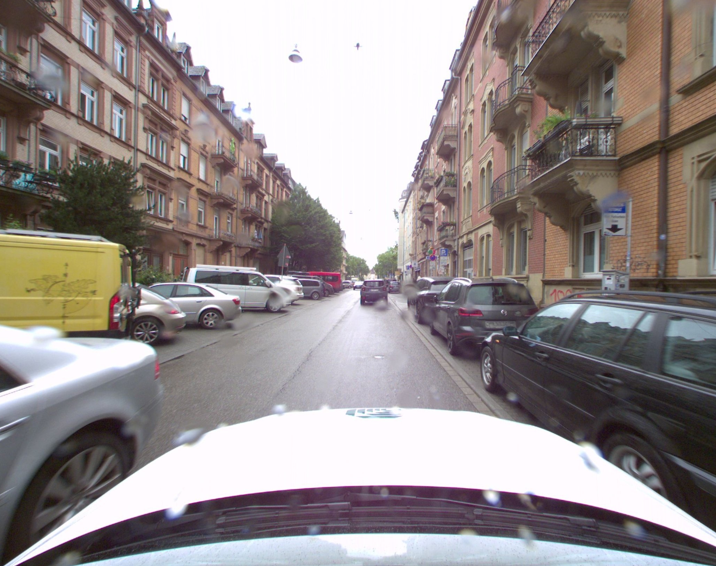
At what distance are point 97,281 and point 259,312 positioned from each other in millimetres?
11268

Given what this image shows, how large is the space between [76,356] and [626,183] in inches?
374

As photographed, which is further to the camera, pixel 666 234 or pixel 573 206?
pixel 573 206

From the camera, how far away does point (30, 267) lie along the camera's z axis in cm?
483

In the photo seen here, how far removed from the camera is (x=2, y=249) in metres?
4.70

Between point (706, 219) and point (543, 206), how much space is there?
3.98 meters

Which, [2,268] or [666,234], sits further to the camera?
[666,234]

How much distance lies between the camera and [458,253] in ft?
73.2

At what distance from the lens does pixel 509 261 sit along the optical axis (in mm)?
13739

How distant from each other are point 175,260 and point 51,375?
1038 inches

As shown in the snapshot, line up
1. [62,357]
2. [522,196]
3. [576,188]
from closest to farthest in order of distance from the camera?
[62,357] < [576,188] < [522,196]

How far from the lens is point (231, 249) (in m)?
34.2

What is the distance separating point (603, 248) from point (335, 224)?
4821 cm

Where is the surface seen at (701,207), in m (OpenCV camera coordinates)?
(6.06, -1.32, 5.76)

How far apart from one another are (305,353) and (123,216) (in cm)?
1246

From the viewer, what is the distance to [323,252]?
43.5m

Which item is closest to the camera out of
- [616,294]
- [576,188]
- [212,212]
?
[616,294]

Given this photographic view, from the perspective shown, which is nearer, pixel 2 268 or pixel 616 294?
pixel 616 294

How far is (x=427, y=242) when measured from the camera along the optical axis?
116ft

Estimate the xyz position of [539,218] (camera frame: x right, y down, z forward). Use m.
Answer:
(6.06, -2.11, 11.07)

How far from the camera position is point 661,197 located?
6366 mm

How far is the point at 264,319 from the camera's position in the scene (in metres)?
13.6

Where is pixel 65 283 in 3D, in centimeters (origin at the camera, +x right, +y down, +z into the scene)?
(-416, 0, 497)
